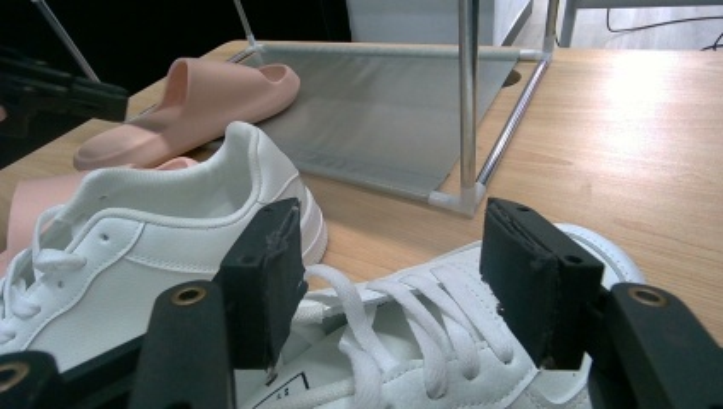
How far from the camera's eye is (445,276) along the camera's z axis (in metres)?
0.15

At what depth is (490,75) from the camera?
0.41 meters

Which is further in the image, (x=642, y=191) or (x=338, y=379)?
(x=642, y=191)

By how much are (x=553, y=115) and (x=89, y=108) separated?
0.41 m

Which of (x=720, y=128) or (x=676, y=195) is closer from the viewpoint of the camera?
(x=676, y=195)

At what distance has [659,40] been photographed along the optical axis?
1615 millimetres

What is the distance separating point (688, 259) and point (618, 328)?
0.22m

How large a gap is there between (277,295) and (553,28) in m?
0.46

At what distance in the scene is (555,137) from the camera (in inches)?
12.53

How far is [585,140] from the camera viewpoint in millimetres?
308

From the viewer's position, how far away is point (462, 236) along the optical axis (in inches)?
10.29

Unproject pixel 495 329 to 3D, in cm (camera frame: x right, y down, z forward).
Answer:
(4.9, 4.5, 13.3)

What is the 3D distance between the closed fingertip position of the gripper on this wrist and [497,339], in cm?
6.0

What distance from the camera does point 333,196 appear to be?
1.048 ft

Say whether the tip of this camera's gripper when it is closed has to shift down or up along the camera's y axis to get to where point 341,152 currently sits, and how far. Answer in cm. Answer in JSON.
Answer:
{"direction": "up", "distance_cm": 5.7}

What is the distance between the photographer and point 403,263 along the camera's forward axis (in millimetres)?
255

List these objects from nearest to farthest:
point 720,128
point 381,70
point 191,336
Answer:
point 191,336 → point 720,128 → point 381,70

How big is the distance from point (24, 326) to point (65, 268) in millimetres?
34

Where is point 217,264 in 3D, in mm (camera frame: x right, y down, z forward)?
(-78, 33, 202)

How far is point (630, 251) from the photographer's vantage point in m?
0.23

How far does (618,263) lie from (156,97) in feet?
2.06

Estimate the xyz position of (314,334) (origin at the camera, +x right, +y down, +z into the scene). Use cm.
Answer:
(-2.1, 5.9, 16.6)

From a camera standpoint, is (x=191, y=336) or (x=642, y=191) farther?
(x=642, y=191)

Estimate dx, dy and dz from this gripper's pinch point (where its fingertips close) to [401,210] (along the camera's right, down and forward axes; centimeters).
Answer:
(2.3, -0.1, 17.8)

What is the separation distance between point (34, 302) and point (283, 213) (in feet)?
0.55

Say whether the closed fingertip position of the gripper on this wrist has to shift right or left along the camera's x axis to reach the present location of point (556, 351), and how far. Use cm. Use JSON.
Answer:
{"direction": "right", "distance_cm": 3.0}

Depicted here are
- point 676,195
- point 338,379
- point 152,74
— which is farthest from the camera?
point 152,74
